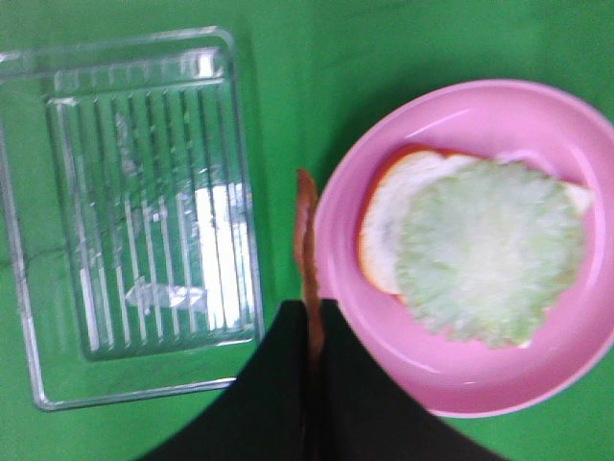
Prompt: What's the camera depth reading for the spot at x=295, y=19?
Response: 297 millimetres

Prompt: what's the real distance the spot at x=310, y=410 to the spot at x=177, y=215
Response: 228 millimetres

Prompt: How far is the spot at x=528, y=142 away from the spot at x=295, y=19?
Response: 166 millimetres

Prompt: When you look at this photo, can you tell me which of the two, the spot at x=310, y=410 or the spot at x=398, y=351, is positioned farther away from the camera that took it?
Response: the spot at x=398, y=351

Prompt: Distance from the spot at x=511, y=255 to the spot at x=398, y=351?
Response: 96 millimetres

